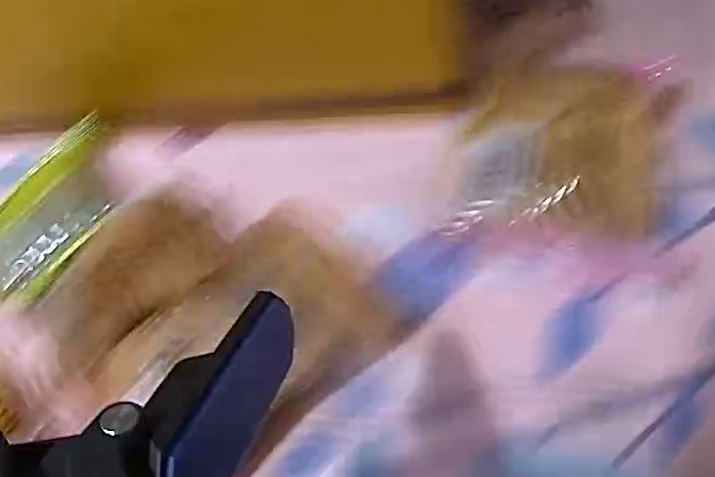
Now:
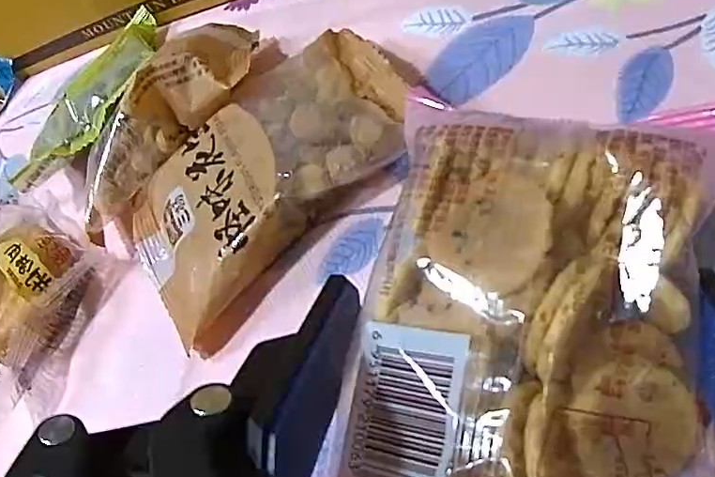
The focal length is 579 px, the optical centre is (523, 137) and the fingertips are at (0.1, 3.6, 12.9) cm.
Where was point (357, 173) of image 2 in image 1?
[306, 381]
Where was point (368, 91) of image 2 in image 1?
[314, 296]
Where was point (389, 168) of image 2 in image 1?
[333, 376]
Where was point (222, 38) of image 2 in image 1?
[183, 219]
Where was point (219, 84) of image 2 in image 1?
[179, 269]
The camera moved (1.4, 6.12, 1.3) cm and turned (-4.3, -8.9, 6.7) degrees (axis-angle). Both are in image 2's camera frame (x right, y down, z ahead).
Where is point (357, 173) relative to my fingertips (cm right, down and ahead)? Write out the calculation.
Same point in image 1: (306, 381)
Lens distortion: too large to triangulate
Depth by eye ≈ 15.1 cm
Right of the camera = (x − centre x) × depth / focal length = (357 − 523) × 15.1 / 579 = -4.3 cm
Down from the camera = (y − centre y) × depth / focal length = (173 − 137) × 15.1 / 579 = 0.9 cm
Offset = (right, down, depth) − fingertips = (-4.3, 0.9, 15.1) − (0.1, 3.6, 12.9) = (-4.4, -2.7, 2.2) cm
If I closed now, would that point be between the fingertips? no
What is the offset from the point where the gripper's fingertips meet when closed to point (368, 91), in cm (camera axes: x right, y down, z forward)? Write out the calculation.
Same point in image 1: (314, 296)
Lens distortion: too large to triangulate
Depth by eye ≈ 16.0 cm
Right of the camera = (x − centre x) × depth / focal length = (368 − 523) × 16.0 / 579 = -4.3 cm
Down from the camera = (y − centre y) × depth / focal length = (91 − 137) × 16.0 / 579 = -1.3 cm
Offset = (right, down, depth) − fingertips = (-4.3, -1.3, 16.0) − (0.1, 3.6, 12.9) = (-4.4, -4.9, 3.1) cm
If I closed now, would that point be between the fingertips? no
